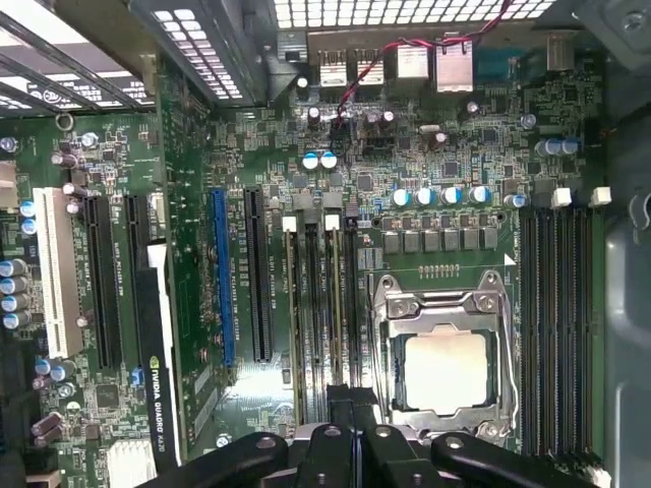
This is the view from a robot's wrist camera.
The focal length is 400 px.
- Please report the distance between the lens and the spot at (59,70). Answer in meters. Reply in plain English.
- 0.154 meters from the camera.
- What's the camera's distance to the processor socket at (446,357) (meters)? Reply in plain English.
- It's about 0.211 meters away.
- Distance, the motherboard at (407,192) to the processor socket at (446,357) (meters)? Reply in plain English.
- Estimated: 0.088 meters.
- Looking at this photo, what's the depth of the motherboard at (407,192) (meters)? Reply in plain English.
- 0.204 meters.
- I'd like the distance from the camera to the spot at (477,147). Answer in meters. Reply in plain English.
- It's 0.211 meters away.
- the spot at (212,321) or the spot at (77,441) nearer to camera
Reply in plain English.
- The spot at (212,321), by the look of it.
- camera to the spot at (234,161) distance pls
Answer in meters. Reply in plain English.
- 0.210 meters from the camera.
